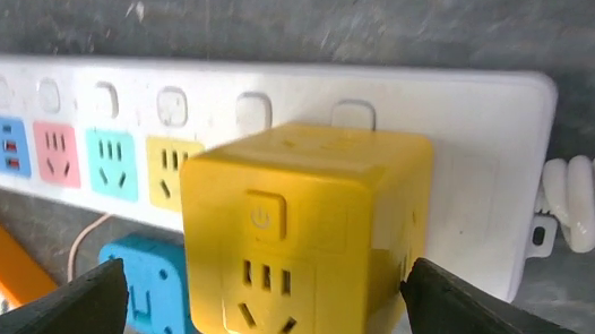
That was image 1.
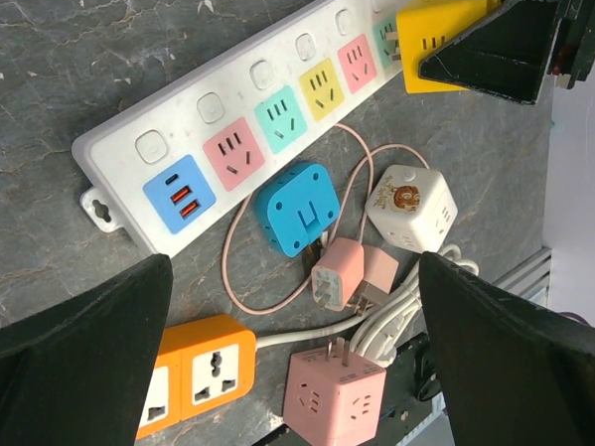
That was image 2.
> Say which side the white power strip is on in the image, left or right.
left
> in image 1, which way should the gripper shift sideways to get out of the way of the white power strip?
right
